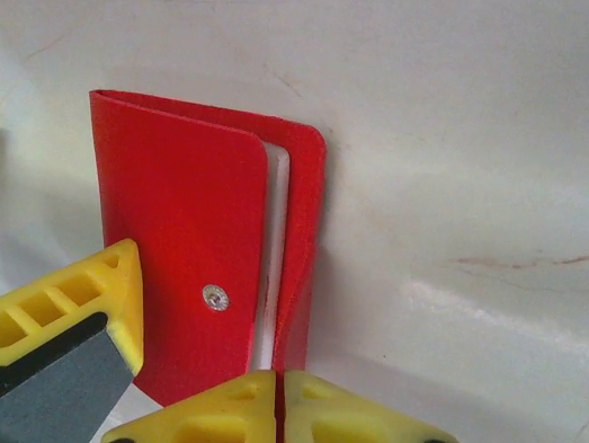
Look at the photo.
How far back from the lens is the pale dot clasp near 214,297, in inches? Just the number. 5.4
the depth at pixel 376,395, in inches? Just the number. 5.2
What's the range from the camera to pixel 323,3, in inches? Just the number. 4.2
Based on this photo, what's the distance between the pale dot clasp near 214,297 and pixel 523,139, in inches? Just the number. 3.7
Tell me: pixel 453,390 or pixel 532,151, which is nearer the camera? pixel 532,151
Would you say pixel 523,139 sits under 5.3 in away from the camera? yes
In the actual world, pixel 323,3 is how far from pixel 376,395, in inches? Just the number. 4.3
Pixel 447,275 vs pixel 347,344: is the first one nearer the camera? yes
